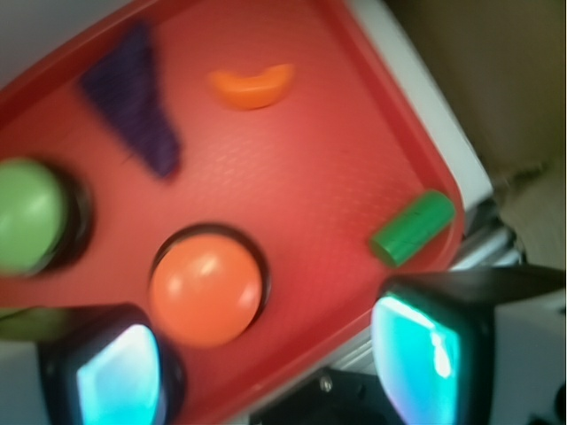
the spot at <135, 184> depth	8.5 inches.
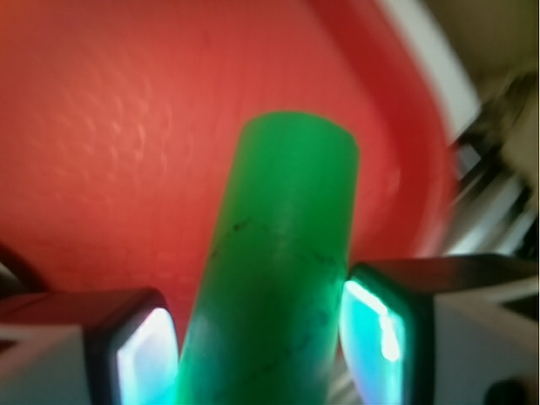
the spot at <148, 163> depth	3.7 inches.
